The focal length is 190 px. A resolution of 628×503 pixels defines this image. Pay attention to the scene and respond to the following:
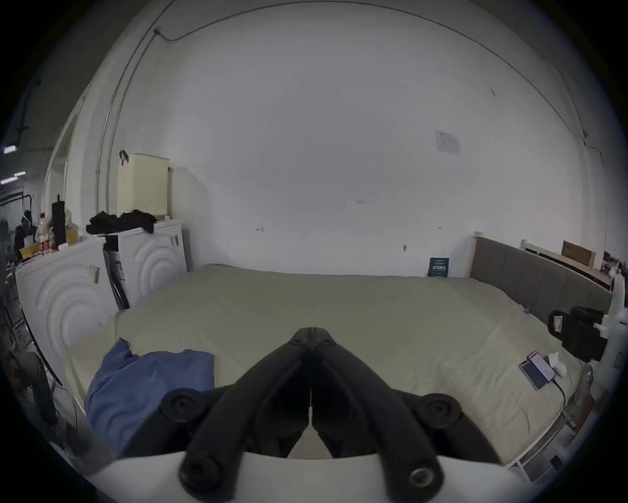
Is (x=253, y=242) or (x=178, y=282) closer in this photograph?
(x=178, y=282)

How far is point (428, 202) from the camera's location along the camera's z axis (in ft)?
3.551

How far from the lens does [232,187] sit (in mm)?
1154

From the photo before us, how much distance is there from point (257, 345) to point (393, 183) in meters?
1.150

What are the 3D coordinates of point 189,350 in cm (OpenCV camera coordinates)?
(-38.6, 30.5, 43.8)

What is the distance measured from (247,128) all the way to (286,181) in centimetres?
50.0

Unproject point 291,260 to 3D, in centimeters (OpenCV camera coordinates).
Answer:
(-15.6, 5.2, 123.6)

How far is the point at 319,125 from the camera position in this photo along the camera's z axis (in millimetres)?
1021

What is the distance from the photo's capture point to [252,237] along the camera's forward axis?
1.222 metres

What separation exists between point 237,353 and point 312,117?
1.320 metres

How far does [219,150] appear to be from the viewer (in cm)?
109.2

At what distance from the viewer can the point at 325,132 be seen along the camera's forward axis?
1.030 metres

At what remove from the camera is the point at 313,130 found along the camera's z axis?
103.2 centimetres

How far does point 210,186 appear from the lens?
3.808ft

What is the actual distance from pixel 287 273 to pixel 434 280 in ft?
3.189

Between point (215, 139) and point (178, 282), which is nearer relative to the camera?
point (178, 282)

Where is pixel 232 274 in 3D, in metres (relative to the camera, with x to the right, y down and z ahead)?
(-0.514, 0.137, 1.085)

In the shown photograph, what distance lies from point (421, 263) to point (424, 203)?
0.424 m

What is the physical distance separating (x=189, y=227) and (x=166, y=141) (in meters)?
0.836

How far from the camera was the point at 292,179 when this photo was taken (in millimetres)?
1118

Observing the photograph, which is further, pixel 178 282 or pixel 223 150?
pixel 223 150
